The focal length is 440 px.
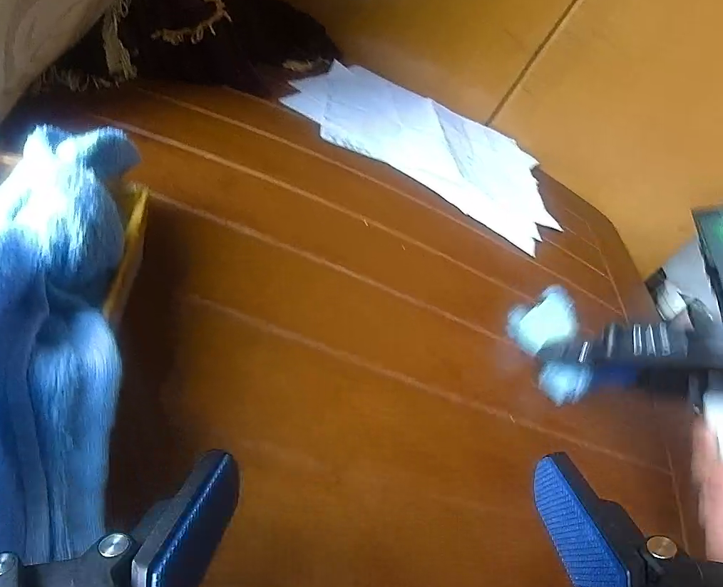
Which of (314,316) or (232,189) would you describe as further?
(232,189)

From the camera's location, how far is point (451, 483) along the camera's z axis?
213 mm

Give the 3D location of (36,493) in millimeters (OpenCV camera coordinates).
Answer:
(-86, 48, 81)

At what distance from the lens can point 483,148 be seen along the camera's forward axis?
1.792ft

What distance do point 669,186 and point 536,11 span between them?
1.223 ft

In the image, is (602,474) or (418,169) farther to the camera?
(418,169)

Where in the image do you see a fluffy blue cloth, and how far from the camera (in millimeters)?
(43,308), 108 millimeters

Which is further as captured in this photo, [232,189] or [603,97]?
[603,97]

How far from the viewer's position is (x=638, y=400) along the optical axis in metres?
0.352

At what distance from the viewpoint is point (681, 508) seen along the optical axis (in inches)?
11.09

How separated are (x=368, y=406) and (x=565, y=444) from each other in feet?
0.497

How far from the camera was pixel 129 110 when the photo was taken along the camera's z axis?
0.999 feet

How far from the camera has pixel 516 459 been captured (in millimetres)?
242

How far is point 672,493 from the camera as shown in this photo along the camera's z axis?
28.9cm

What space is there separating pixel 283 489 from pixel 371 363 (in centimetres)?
9.1

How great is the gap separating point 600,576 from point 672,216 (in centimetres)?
79.1

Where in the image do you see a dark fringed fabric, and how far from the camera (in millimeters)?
(208, 35), 369 millimeters

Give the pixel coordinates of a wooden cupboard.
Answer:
(679, 22)

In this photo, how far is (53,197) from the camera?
12.0 cm

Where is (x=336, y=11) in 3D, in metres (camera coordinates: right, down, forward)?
(-0.041, -0.397, 0.524)
